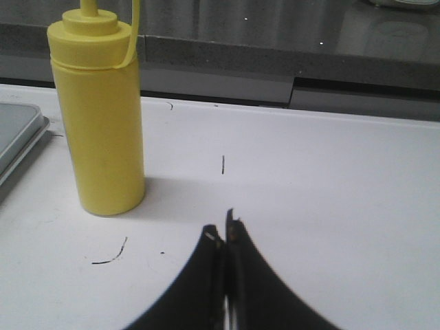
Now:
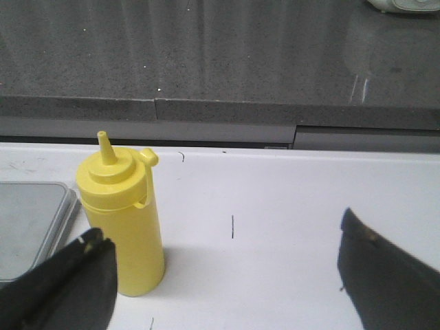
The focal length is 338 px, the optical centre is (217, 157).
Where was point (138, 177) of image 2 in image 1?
[121, 35]
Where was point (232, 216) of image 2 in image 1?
[223, 156]
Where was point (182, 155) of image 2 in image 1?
[171, 105]
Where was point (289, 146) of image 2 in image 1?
[284, 106]
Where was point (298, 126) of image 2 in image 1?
[296, 78]
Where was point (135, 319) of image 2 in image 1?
[104, 237]
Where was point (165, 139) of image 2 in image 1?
[153, 90]
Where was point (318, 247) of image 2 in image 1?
[317, 187]
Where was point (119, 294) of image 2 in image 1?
[89, 213]
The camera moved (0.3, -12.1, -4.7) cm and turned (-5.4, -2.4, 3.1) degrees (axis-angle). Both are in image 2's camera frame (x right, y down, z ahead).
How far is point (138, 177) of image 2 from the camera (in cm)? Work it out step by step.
Match in image 1: (121, 35)
Lens distortion: small
Without the rotation = (121, 35) rotated by (5.4, 2.4, -3.1) degrees = (125, 5)
Disparity in y = 5 - 177 = -172 px
Pixels from centre = 5 - 157 = -152 px
Depth = (focal length * move down - pixels from centre * move ahead) / disparity = (338 * (-12.1) - (-152) * (-4.7)) / (-172) = (-4089.8 - 714.4) / (-172) = -4804.2 / (-172) = 27.9 cm
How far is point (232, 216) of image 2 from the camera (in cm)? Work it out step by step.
Match in image 1: (223, 156)
Lens distortion: small
Without the rotation = (223, 156) rotated by (5.4, 2.4, -3.1) degrees = (236, 123)
Disparity in y = 123 - 216 = -93 px
Pixels from centre = 123 - 157 = -34 px
Depth = (focal length * move down - pixels from centre * move ahead) / disparity = (338 * (-12.1) - (-34) * (-4.7)) / (-93) = (-4089.8 - 159.8) / (-93) = -4249.6 / (-93) = 45.7 cm
